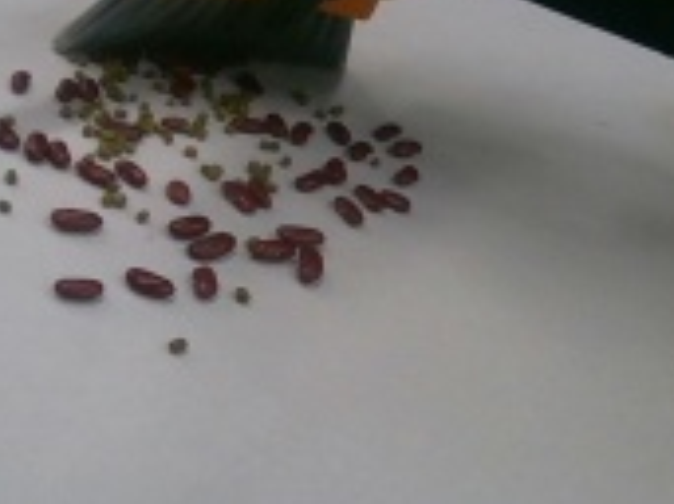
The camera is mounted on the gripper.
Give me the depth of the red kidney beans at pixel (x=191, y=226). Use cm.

around 28.7 cm

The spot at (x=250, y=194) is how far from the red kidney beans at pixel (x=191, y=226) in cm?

around 3.4 cm

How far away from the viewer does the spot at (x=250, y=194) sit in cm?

around 31.3 cm

